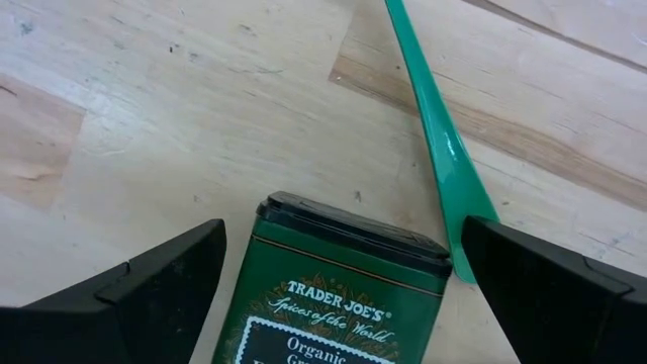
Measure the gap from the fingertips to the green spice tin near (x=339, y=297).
0.025 m

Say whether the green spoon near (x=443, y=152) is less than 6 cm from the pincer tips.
Yes

